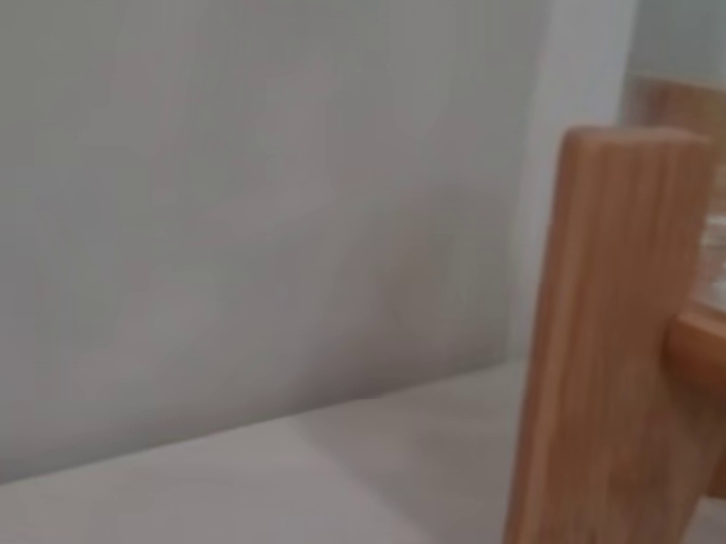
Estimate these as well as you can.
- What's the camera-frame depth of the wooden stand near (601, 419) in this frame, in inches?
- roughly 10.0 in
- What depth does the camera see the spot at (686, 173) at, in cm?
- roughly 24.0 cm
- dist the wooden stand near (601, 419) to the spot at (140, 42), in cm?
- roughly 19.2 cm
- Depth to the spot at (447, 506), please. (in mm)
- roughly 369 mm
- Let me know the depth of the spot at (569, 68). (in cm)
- roughly 48.7 cm
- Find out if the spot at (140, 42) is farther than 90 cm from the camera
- no
